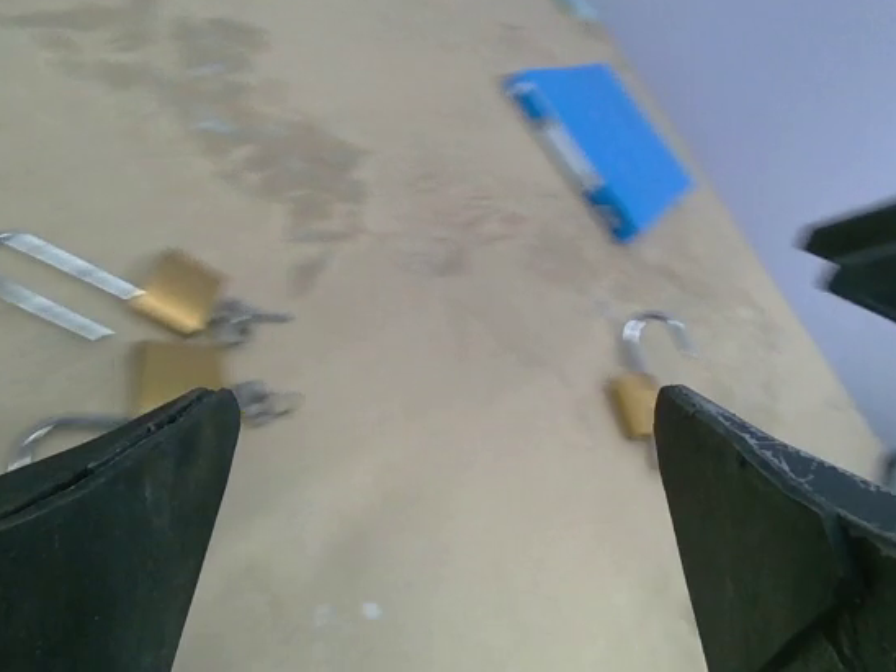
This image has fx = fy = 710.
Prompt: Check the distance from my fingertips to the padlock seen at (633, 389).
[1] 0.326 m
[2] 0.152 m
Response: 1

